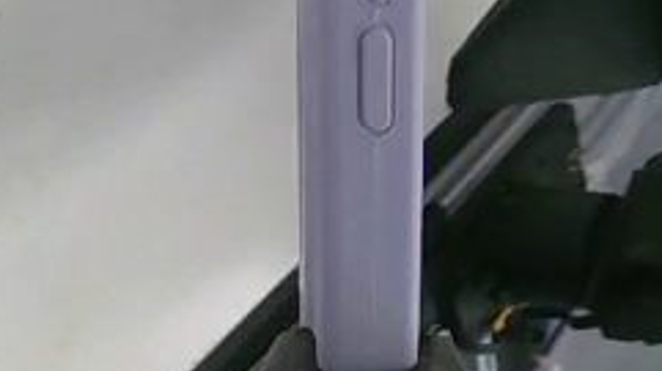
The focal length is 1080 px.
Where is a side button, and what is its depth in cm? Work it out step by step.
Pixel: (374, 64)
Edges: (376, 28), (376, 133)
Size in the image = 133 - 28 = 105 px
Real size ≈ 1.1 cm
Depth = focal length × real size / size in the image = 1080 × 1.1 / 105 = 11.3 cm
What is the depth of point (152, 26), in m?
0.371
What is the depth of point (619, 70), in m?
0.277
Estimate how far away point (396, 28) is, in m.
0.116
